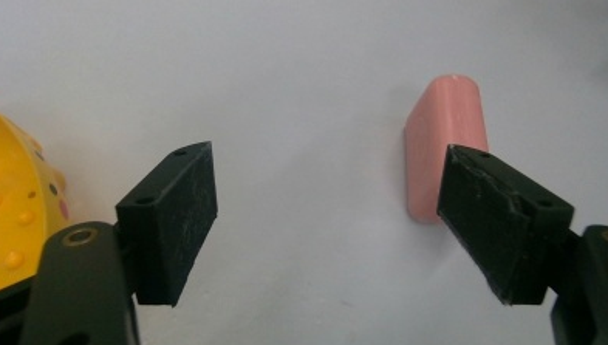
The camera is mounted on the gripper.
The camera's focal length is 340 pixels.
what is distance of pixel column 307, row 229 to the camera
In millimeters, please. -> Roughly 201 mm.
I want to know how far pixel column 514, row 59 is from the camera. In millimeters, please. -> Depth: 274 mm.
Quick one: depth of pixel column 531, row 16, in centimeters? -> 29.8 cm from the camera.
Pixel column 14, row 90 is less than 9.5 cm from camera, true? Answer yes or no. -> no
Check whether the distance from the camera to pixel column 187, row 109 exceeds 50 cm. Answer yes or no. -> no
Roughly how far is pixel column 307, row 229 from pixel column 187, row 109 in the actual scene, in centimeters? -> The distance is about 11.8 cm.
